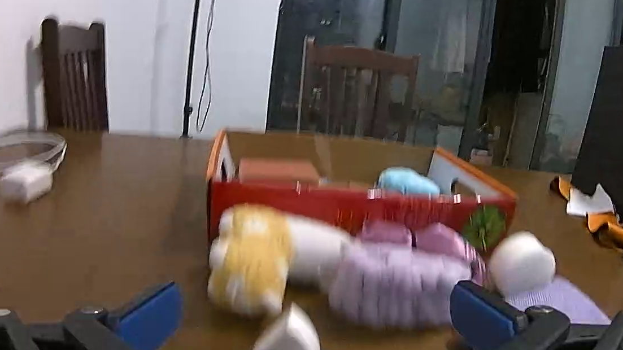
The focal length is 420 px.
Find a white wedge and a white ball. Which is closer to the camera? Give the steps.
White wedge: at (288, 346), depth ≈ 24.2 cm
White ball: at (526, 262), depth ≈ 33.9 cm
Depths: 24.2 < 33.9
Closer: white wedge
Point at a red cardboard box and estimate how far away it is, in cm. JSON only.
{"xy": [353, 206], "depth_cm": 39.8}
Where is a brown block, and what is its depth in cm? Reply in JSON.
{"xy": [277, 171], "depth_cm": 54.0}
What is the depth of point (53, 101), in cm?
78.8
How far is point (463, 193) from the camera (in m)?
0.54
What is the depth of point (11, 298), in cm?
25.9
